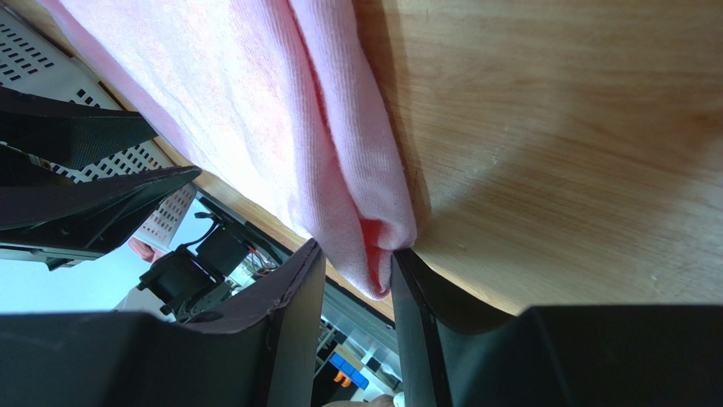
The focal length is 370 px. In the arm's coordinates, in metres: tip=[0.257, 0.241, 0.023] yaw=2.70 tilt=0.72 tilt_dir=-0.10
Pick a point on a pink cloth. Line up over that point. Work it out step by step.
Pink cloth: at (242, 74)
Going straight down, the gripper lands at: (371, 226)
Gap right in the picture: about -0.041 m
Gap up in the picture: about 0.067 m
Picture right, in the arm's axes = (cos(yaw), sin(yaw)) = (cos(2.70), sin(2.70)) = (-0.904, 0.427)
Picture up, in the arm's axes = (-sin(yaw), cos(yaw)) = (-0.427, -0.904)
Move = gap right * picture right + gap up * picture up = -0.041 * (-0.904, 0.427) + 0.067 * (-0.427, -0.904) = (0.008, -0.078) m
Target = tip + move = (0.257, 0.241) + (0.008, -0.078) = (0.265, 0.163) m
Distance to move = sqrt(0.008^2 + (-0.078)^2) = 0.078 m
Lined up before moving (within 0.02 m)? 0.078 >= 0.02, so no
